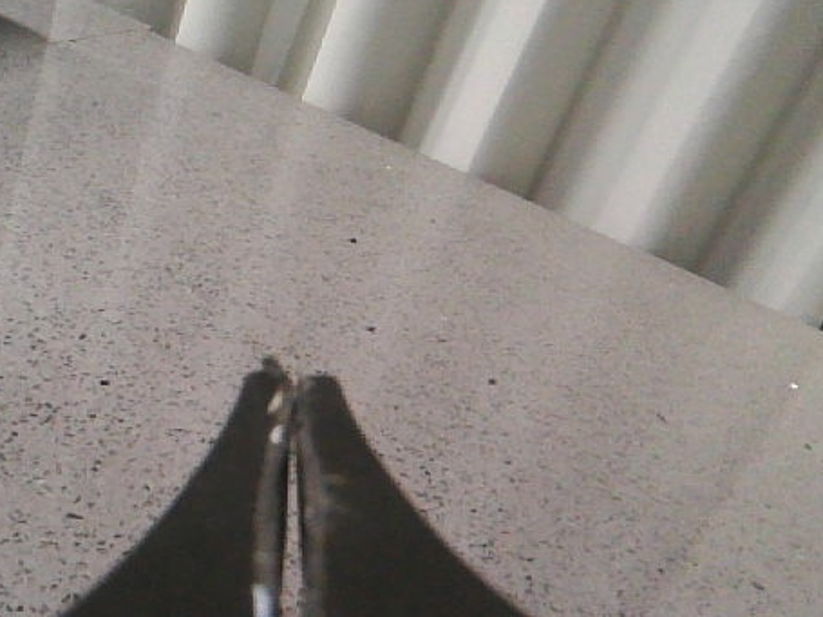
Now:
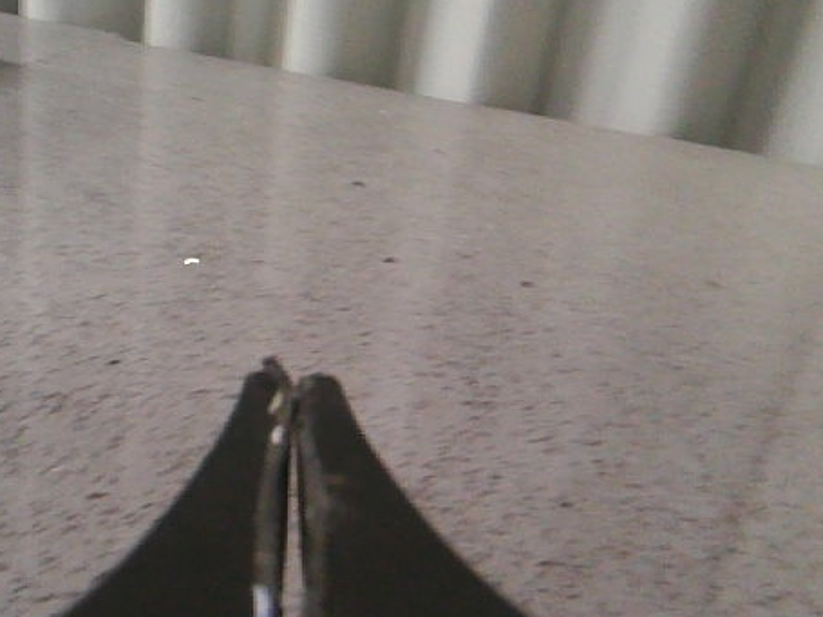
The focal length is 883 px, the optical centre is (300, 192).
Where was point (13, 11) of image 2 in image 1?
out of view
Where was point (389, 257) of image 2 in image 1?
[371, 326]
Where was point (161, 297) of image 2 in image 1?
[157, 323]
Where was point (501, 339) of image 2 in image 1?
[461, 432]
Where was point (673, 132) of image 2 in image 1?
[653, 250]
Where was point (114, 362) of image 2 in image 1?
[104, 383]
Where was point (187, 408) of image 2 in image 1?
[166, 443]
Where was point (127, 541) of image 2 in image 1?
[96, 568]
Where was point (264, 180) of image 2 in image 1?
[268, 218]
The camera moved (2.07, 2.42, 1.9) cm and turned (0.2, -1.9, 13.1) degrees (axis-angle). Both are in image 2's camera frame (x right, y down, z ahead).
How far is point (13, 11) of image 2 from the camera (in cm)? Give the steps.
Match in image 1: out of view, so can't triangulate
Depth by eye ≈ 78.7 cm
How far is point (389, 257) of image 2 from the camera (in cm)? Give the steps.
Match in image 1: (371, 326)
Lens distortion: small
Without the rotation = (371, 326) rotated by (-0.2, 1.9, -13.1) degrees = (429, 307)
Parallax in y = 307 - 257 = 50 px
Pixels from centre = 307 - 192 = 115 px
Depth = (focal length * move down - pixels from centre * move ahead) / parallax = (883 * 2.42 - 115 * 1.9) / 50 = (2136.86 - 218.5) / 50 = 1918.36 / 50 = 38.4 cm
